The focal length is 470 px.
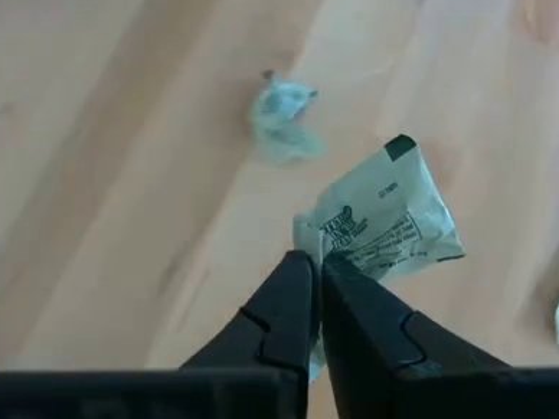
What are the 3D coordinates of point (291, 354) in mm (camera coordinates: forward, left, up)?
(63, -2, -19)

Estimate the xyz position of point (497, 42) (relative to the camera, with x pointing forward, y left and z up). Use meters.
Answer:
(0.240, -0.113, 0.086)

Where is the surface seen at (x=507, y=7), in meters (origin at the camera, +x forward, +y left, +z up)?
(0.247, -0.122, 0.108)

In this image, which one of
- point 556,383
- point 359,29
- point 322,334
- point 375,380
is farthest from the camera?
point 359,29

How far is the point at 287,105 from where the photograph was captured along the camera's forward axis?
19.8 centimetres

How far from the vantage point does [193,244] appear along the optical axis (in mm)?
191

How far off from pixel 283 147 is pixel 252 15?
2.79 inches

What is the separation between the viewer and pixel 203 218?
0.194 m

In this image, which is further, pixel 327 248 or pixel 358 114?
pixel 358 114

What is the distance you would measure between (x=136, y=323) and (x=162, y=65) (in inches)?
4.37

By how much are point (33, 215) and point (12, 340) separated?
4.7 centimetres

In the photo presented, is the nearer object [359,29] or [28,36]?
[28,36]

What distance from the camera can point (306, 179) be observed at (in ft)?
0.673

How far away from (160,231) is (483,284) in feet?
0.459

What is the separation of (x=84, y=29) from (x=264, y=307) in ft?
0.594

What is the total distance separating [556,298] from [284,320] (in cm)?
18.5

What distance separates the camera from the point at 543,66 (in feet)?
0.789

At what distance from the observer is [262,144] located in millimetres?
203

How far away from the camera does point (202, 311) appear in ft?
0.607

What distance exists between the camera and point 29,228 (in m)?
0.183

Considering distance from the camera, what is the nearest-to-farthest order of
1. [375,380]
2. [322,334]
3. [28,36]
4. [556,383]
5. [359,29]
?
[556,383] → [375,380] → [322,334] → [28,36] → [359,29]

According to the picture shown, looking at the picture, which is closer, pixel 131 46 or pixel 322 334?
pixel 322 334

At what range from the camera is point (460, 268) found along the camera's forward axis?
0.676ft
